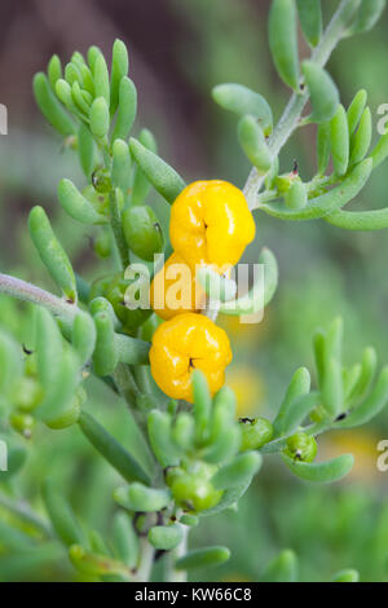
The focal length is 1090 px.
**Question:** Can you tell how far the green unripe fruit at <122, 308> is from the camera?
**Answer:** approximately 9.4cm

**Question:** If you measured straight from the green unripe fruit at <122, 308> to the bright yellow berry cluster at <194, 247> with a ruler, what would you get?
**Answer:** approximately 1.1cm

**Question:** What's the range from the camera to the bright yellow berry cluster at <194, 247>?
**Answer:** approximately 8.7cm

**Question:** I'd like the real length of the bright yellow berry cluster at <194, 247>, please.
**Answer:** approximately 1.8cm

